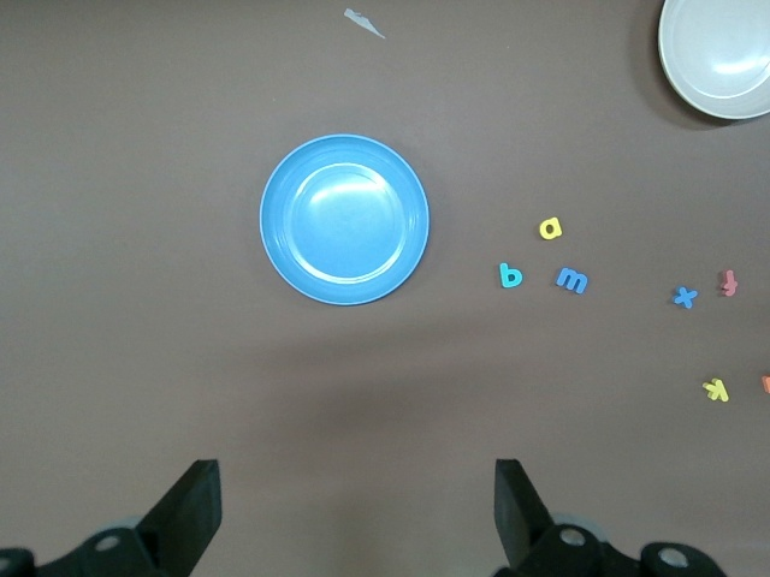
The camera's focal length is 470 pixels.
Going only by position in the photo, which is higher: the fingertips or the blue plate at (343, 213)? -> The blue plate at (343, 213).
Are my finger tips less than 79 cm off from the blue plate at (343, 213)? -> Yes.
